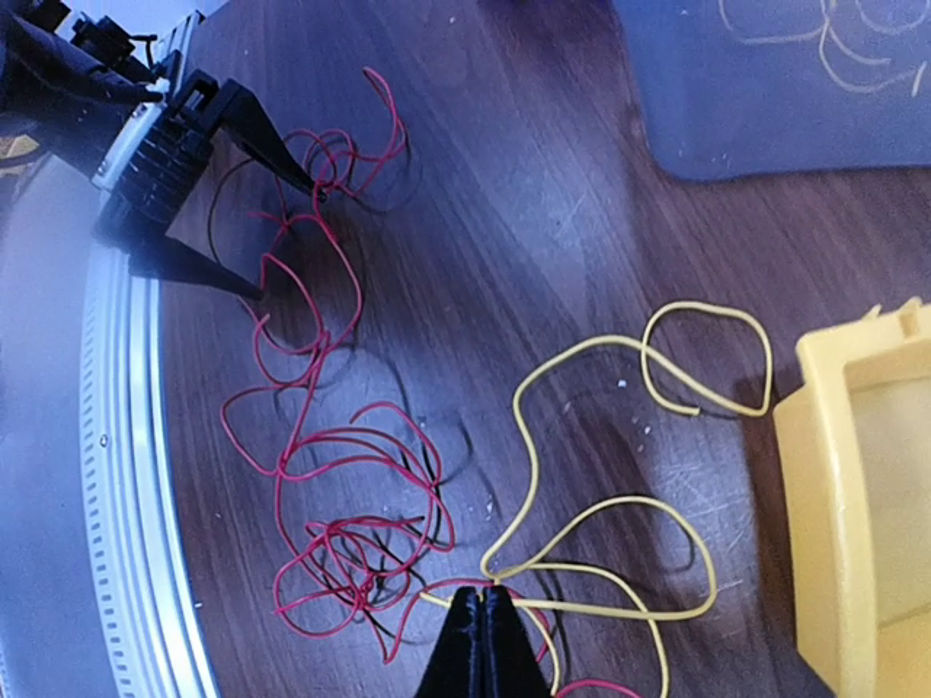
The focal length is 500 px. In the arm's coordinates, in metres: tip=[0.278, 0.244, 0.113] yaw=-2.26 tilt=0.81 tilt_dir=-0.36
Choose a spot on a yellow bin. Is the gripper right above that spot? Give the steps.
Yellow bin: pixel (858, 495)
Where the gripper would land: (563, 561)
Offset right in the picture: about 0.090 m
Offset up in the picture: about 0.016 m
Picture right, in the arm's axes = (cos(yaw), sin(yaw)) = (cos(-2.26), sin(-2.26)) = (-0.636, -0.772)
Picture up, in the arm's axes = (-sin(yaw), cos(yaw)) = (0.772, -0.636)
Move = offset right * picture right + offset up * picture up = 0.090 * (-0.636, -0.772) + 0.016 * (0.772, -0.636) = (-0.045, -0.080) m
Goal = tip + move = (0.278, 0.244) + (-0.045, -0.080) = (0.233, 0.164) m
Distance to move = sqrt((-0.045)^2 + (-0.080)^2) = 0.092 m
Lined up (within 0.02 m)? 0.092 >= 0.02, so no
